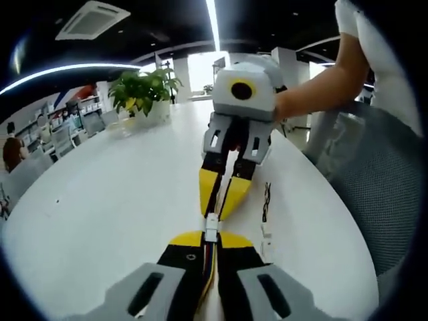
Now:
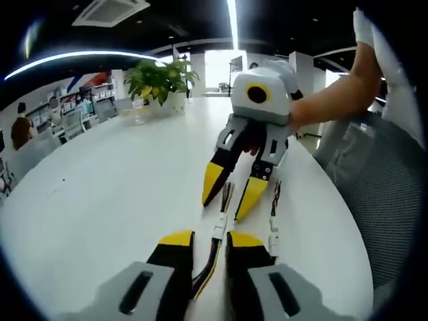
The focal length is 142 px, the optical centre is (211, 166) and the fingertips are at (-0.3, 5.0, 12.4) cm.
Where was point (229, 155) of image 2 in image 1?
[220, 158]
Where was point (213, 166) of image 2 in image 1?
[206, 172]
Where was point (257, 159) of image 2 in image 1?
[239, 158]
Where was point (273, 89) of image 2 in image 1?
[258, 84]
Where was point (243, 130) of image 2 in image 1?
[228, 129]
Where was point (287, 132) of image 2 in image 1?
[272, 128]
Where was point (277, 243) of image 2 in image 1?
[271, 248]
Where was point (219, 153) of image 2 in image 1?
[209, 157]
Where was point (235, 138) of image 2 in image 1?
[222, 139]
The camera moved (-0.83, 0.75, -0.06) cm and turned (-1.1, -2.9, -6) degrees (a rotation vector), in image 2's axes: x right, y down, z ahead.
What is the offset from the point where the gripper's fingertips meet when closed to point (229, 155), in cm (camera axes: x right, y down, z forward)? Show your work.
Match in image 1: (220, 158)
Lens distortion: small
Corrected for the turn = (220, 158) rotated by (1.1, 2.9, 6) degrees = (228, 157)
Parallax in y = 157 − 155 = 2 px, too small to triangulate
Depth by eye ≈ 16.6 cm
Right of the camera = (x − centre x) × depth / focal length = (229 − 211) × 16.6 / 142 = 2.1 cm
Down from the camera = (y − centre y) × depth / focal length = (155 − 166) × 16.6 / 142 = -1.3 cm
From the fingertips = (right, down, depth) − fingertips = (2.1, -1.3, 16.6) − (-0.3, 5.0, 12.4) = (2.4, -6.3, 4.2) cm
Between the fingers? no
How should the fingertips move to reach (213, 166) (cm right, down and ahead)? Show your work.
Match in image 1: (206, 172)
Lens distortion: small
Corrected for the turn = (206, 172) rotated by (1.1, 2.9, 6) degrees = (213, 169)
Parallax in y = 169 − 166 = 3 px, too small to triangulate
Depth by eye ≈ 16.3 cm
Right of the camera = (x − centre x) × depth / focal length = (213 − 211) × 16.3 / 142 = 0.2 cm
Down from the camera = (y − centre y) × depth / focal length = (166 − 166) × 16.3 / 142 = 0.0 cm
From the fingertips = (right, down, depth) − fingertips = (0.2, 0.0, 16.3) − (-0.3, 5.0, 12.4) = (0.5, -5.0, 3.9) cm
Between the fingers? no
